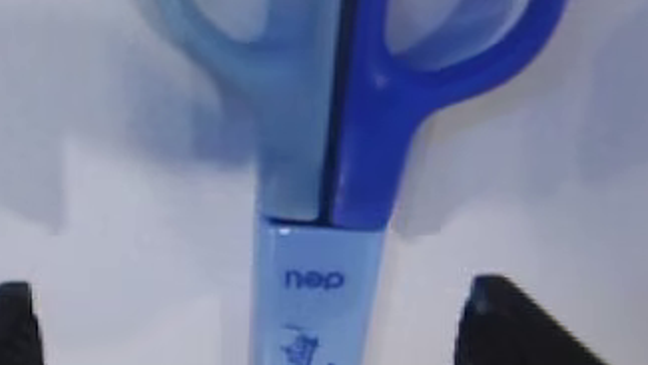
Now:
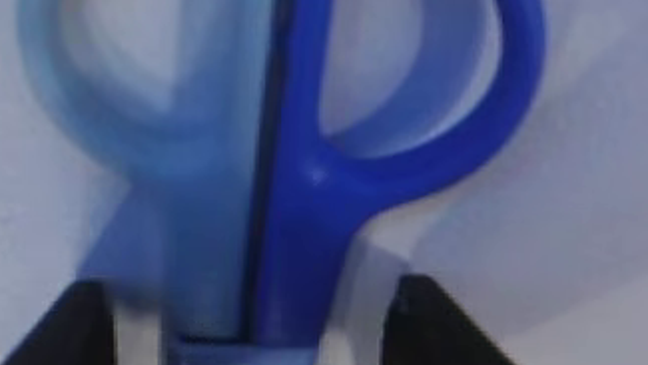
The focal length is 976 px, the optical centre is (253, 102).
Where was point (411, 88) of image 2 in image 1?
[462, 11]
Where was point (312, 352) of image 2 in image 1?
[381, 233]
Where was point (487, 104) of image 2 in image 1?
[525, 21]
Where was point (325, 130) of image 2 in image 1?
[391, 48]
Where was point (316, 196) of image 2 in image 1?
[383, 97]
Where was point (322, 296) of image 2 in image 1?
[388, 185]
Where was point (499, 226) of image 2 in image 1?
[538, 133]
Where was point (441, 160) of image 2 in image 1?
[487, 68]
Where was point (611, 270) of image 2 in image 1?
[636, 173]
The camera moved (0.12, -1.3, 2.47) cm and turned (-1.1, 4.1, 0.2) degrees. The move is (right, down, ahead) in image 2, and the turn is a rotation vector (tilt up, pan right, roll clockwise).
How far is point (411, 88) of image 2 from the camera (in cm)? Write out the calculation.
In image 1: (462, 11)
Lens distortion: small
Corrected for the turn = (462, 11) rotated by (1.1, -4.1, -0.2) degrees = (390, -7)
Disparity in y = -7 - 88 = -95 px
Pixels from centre = -7 - 102 = -109 px
Depth = (focal length * move down - pixels from centre * move ahead) / disparity = (976 * (-1.3) - (-109) * 2.47) / (-95) = (-1268.8 - (-269.23)) / (-95) = -999.57 / (-95) = 10.5 cm
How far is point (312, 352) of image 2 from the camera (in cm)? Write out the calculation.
In image 1: (381, 233)
Lens distortion: small
Corrected for the turn = (381, 233) rotated by (1.1, -4.1, -0.2) degrees = (311, 213)
Disparity in y = 213 - 352 = -139 px
Pixels from centre = 213 - 102 = 111 px
Depth = (focal length * move down - pixels from centre * move ahead) / disparity = (976 * (-1.3) - 111 * 2.47) / (-139) = (-1268.8 - 274.17) / (-139) = -1542.97 / (-139) = 11.1 cm
